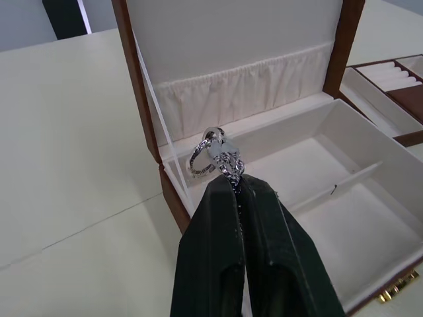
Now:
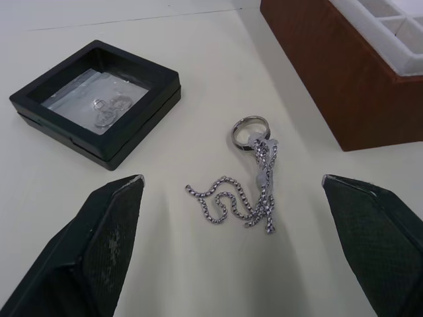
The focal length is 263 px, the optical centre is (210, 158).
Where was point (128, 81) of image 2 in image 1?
out of view
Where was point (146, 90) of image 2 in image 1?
out of view
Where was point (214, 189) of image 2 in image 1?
out of view
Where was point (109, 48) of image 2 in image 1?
out of view
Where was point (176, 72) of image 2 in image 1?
out of view
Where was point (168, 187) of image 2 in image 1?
out of view
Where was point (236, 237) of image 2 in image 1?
out of view
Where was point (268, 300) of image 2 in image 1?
out of view
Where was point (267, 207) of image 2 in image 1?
out of view
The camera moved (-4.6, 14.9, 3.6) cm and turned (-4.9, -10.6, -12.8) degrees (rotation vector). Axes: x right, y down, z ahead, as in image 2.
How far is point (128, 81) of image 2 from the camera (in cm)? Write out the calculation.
Same point in image 1: out of view, so can't triangulate
Depth by eye: about 17.6 cm
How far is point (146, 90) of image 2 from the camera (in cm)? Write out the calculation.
Same point in image 1: out of view, so can't triangulate
Depth by eye: about 17.2 cm
